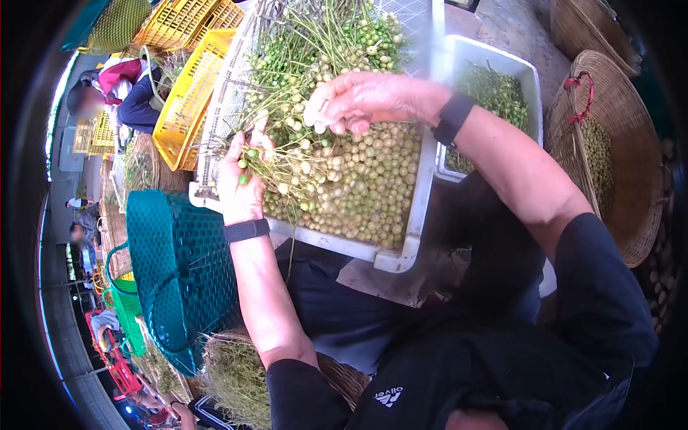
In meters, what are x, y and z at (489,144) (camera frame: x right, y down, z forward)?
(0.137, -0.065, 0.178)

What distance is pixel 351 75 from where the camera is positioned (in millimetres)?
212

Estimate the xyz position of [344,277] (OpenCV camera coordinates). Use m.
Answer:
(-0.018, 0.230, 0.748)

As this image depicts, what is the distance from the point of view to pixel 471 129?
0.605ft

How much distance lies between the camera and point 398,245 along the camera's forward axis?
366 mm

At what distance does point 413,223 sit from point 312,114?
218 mm

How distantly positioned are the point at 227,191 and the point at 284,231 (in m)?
0.171

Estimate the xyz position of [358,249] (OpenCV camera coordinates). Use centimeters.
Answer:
(1.4, 6.4, 37.1)

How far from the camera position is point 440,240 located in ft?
2.139

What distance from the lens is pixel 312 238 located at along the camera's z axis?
0.395 metres

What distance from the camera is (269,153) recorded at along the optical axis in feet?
0.919

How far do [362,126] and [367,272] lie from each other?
0.567 meters

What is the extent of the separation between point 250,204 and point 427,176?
25.7 centimetres

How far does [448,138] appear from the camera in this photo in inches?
8.44

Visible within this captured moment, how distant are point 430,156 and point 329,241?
22.0 cm

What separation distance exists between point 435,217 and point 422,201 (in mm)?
357

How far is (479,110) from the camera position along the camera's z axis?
0.587 feet

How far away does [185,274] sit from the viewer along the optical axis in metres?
0.438
